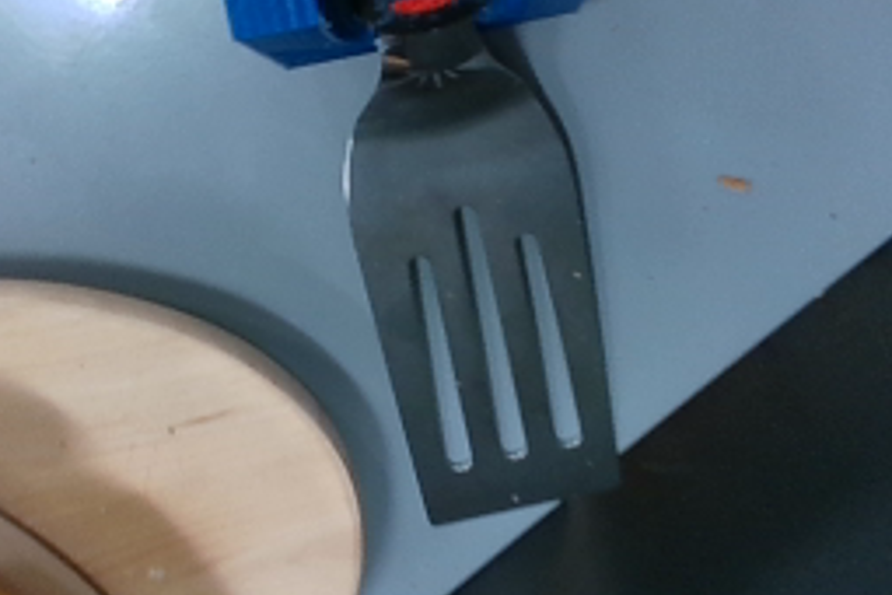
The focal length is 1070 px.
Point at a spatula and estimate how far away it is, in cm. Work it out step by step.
Position in the image: (466, 208)
Edges: (352, 207), (576, 170)
Size in pixels = √((576 − 352)² + (207 − 170)²) = 227 px
True size ≈ 4.2 cm
Depth = focal length × true size / size in pixels = 1070 × 4.2 / 227 = 19.8 cm
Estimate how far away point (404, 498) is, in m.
0.23
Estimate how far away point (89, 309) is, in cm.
18.8
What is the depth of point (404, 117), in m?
0.19
